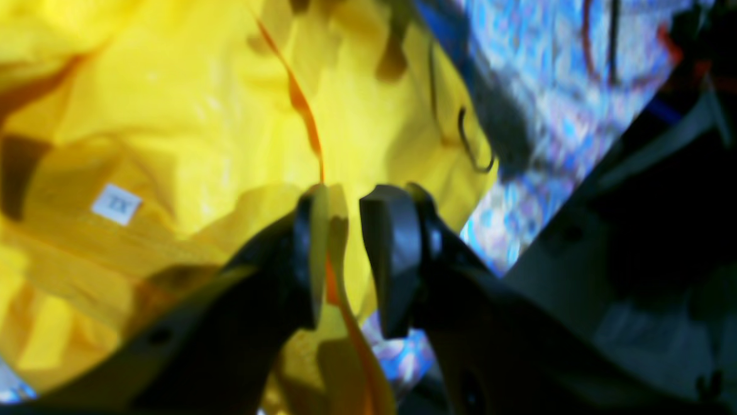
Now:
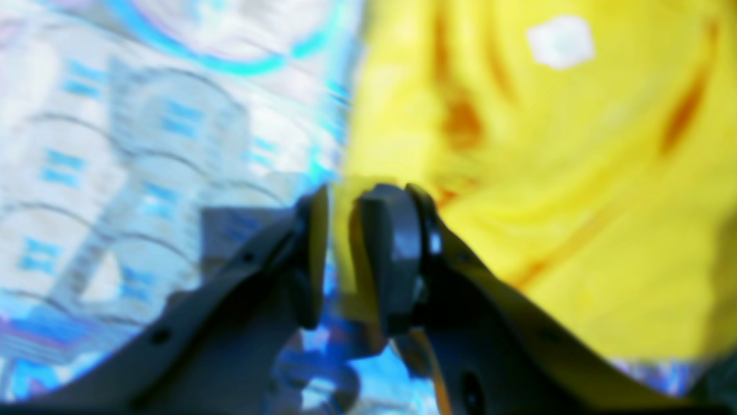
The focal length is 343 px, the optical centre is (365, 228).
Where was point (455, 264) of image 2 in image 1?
on the gripper
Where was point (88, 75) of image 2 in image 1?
out of view
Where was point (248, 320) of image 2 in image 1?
on the gripper
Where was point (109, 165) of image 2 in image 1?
out of view
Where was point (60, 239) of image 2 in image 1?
out of view
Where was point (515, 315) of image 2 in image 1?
on the gripper
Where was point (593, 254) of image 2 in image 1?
hidden
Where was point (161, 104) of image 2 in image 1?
out of view
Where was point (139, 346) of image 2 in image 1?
on the gripper
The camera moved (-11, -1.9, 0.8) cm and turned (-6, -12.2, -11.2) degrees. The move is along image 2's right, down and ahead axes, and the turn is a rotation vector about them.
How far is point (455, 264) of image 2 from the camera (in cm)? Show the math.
In image 1: it moves with the camera, so can't triangulate
Depth ≈ 8.5 cm
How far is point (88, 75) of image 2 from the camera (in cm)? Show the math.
In image 1: out of view, so can't triangulate
Depth ≈ 11.2 cm
